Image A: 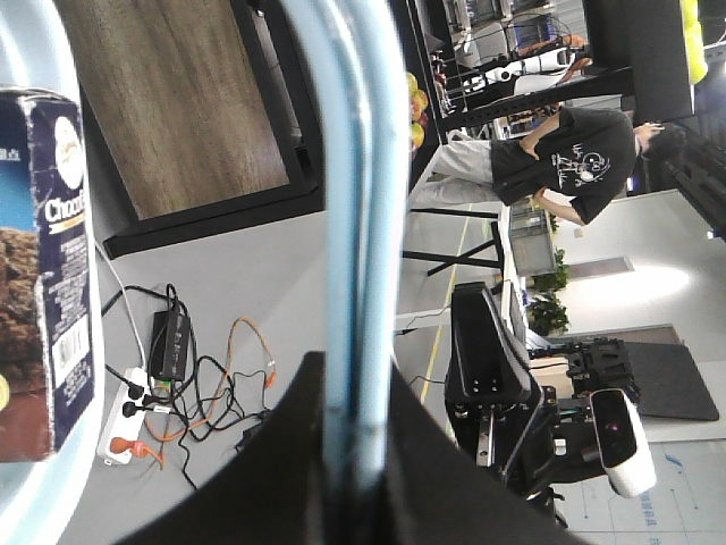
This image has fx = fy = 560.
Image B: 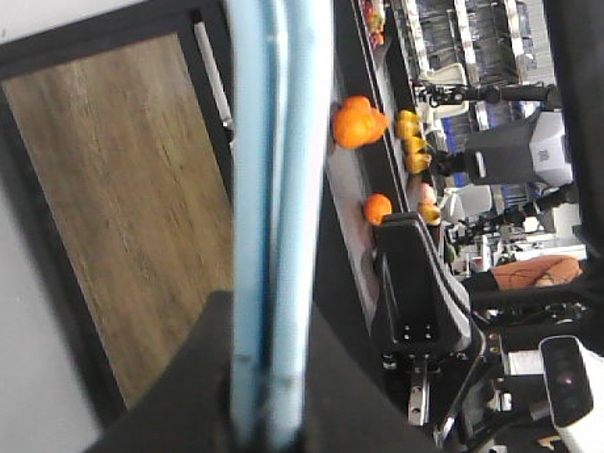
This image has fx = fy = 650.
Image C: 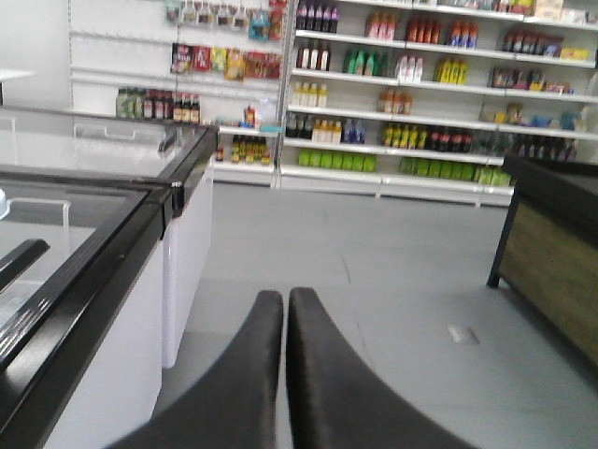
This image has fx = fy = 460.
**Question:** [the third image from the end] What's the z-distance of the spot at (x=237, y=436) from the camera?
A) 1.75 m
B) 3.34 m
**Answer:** A

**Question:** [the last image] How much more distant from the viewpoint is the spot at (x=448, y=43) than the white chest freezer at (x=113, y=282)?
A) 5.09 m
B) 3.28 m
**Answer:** B

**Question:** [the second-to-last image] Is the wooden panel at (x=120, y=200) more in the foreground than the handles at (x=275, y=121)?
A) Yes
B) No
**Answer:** B

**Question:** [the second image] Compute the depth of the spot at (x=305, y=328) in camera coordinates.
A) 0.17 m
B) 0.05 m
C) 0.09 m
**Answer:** C

